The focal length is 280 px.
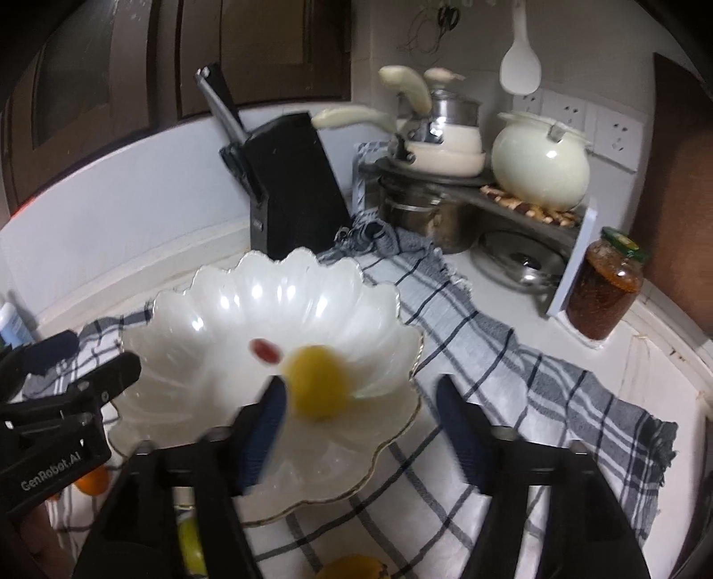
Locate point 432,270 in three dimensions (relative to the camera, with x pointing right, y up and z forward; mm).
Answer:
(105, 53, 389)

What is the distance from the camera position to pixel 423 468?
0.629 ft

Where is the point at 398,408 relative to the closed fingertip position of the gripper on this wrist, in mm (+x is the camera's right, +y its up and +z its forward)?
(25, -34, 52)

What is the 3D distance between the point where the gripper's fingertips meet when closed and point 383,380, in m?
0.104

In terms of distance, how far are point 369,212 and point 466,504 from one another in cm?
48.7

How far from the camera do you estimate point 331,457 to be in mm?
176

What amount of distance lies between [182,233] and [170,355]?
25.5cm

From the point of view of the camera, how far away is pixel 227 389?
24.3 centimetres

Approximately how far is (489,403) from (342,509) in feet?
0.543

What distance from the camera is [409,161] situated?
0.386 metres

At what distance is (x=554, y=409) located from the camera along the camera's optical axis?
209 mm

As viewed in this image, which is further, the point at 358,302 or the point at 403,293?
the point at 403,293

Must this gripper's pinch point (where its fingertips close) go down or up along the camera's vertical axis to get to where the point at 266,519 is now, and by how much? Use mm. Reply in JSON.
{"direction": "down", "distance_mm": 76}

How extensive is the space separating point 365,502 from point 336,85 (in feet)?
2.242

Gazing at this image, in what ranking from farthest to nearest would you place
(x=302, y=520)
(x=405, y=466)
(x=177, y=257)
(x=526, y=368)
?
1. (x=177, y=257)
2. (x=526, y=368)
3. (x=405, y=466)
4. (x=302, y=520)

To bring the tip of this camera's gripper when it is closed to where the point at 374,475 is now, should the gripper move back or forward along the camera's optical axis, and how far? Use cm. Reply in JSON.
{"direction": "forward", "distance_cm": 5.9}

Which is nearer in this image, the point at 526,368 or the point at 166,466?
the point at 166,466

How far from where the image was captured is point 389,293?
0.256 metres

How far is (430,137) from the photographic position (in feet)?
1.150

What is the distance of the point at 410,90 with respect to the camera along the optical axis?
25.2 cm

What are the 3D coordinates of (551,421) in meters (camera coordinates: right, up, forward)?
(0.185, -0.112, 0.203)

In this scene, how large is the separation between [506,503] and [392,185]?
0.457 meters

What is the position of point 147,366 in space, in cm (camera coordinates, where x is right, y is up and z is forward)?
(-21.6, -6.1, 21.3)

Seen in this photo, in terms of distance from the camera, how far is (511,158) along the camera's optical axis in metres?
0.297

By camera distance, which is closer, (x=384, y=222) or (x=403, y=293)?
(x=403, y=293)

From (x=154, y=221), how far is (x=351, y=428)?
0.435m

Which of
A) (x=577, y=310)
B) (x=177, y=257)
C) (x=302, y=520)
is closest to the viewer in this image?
(x=302, y=520)
